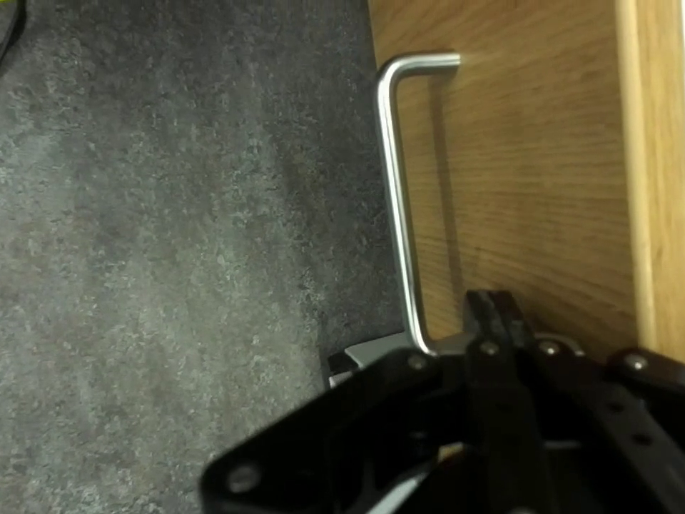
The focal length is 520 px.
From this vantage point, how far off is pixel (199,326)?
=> I'd say 36.0 in.
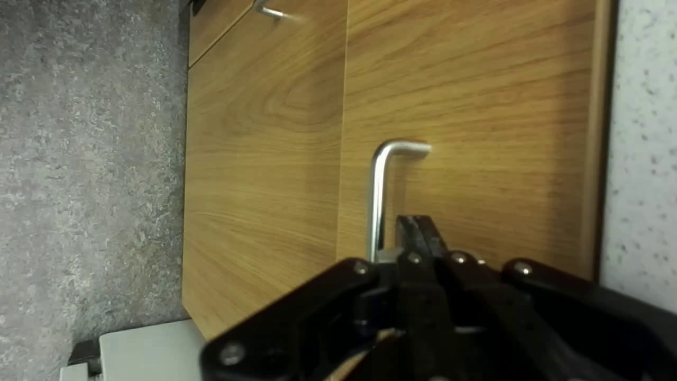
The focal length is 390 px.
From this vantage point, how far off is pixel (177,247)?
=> I'd say 33.7 in.
